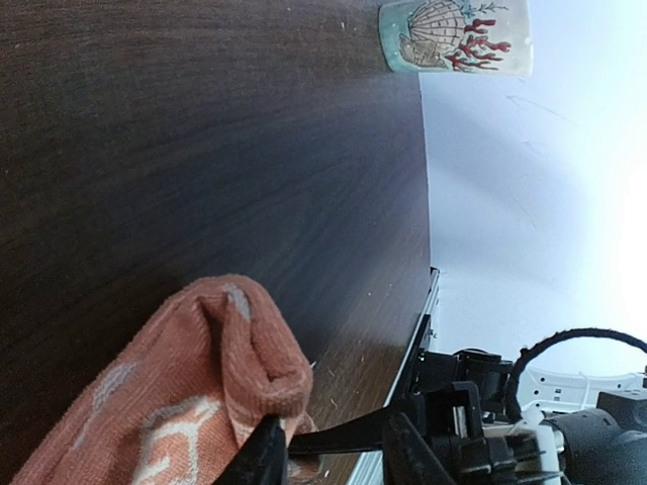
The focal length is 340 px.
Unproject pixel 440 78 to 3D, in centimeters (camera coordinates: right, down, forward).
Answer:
(16.7, -26.9, 46.1)

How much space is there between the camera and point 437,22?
242 mm

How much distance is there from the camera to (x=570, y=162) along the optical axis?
43.1cm

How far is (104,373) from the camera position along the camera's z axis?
0.272ft

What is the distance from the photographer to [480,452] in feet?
0.205

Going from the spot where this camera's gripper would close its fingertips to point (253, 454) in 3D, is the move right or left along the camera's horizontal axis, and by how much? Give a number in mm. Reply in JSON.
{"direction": "left", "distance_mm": 20}

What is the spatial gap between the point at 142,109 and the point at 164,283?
58 millimetres

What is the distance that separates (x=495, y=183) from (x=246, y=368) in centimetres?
51.4

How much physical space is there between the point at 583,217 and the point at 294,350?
1.840 ft

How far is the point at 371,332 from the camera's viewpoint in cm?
30.3

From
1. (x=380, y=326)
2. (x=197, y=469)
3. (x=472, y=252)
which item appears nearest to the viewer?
(x=197, y=469)

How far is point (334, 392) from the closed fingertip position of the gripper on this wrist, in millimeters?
156

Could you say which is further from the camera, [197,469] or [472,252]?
[472,252]

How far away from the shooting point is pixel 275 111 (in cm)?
15.3

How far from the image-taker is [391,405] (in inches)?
5.52

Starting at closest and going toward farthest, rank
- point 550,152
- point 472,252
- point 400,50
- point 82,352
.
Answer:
1. point 82,352
2. point 400,50
3. point 550,152
4. point 472,252

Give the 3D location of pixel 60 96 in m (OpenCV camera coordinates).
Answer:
(-0.073, -0.042, 0.064)

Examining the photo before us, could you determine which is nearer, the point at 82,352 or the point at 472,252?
the point at 82,352

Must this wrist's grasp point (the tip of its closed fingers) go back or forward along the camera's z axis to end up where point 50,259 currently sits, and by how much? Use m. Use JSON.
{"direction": "back", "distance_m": 0.024}

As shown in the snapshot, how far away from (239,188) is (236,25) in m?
0.072

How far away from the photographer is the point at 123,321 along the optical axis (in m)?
0.091

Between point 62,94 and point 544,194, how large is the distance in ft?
1.918

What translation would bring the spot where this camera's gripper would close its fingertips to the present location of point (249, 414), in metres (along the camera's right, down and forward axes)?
(-0.028, -0.001, 0.006)

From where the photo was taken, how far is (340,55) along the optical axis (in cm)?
20.7

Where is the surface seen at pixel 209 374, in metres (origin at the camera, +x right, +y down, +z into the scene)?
(-0.043, 0.043, 0.108)

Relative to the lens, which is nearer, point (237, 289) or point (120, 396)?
point (120, 396)

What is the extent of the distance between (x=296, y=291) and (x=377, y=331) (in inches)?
6.35
